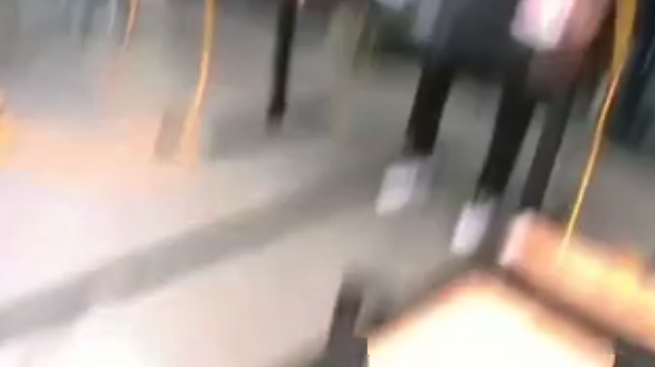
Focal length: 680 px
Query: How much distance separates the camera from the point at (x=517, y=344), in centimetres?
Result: ~72.3 centimetres.
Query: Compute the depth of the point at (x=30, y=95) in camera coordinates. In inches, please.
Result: ~126.2 inches.
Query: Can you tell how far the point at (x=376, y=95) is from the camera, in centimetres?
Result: ~380.6 centimetres.
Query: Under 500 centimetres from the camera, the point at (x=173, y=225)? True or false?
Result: True.
